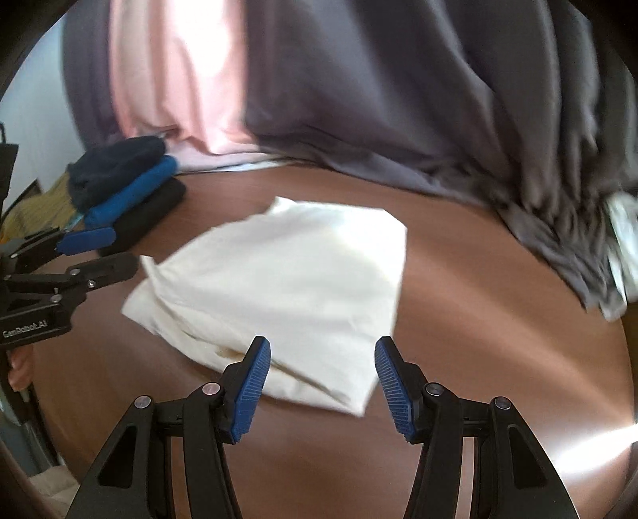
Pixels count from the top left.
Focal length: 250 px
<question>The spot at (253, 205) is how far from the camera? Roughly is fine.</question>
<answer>~14 inches</answer>
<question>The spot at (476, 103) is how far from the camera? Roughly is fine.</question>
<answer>~9 inches</answer>
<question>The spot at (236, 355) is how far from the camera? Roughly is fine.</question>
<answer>~6 inches</answer>
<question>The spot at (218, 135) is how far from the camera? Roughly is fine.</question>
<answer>~18 inches</answer>
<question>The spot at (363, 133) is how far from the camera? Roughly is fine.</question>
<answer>~14 inches</answer>
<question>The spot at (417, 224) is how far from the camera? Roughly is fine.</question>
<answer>~12 inches</answer>
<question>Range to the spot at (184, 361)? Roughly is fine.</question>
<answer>~6 inches</answer>
